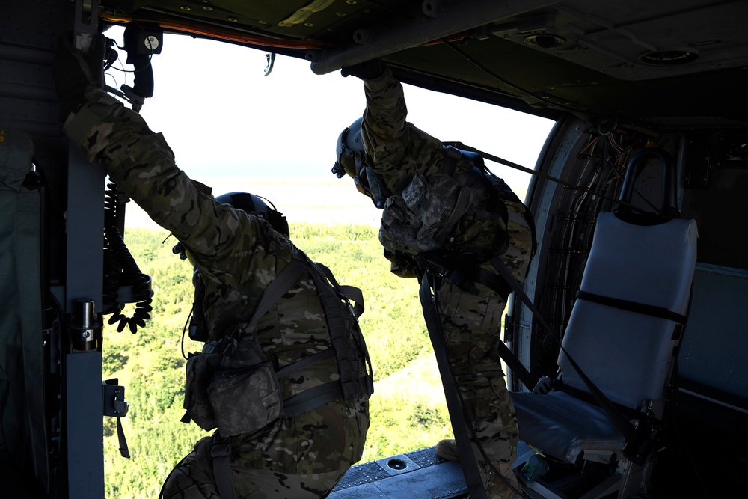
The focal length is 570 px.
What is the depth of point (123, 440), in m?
1.831
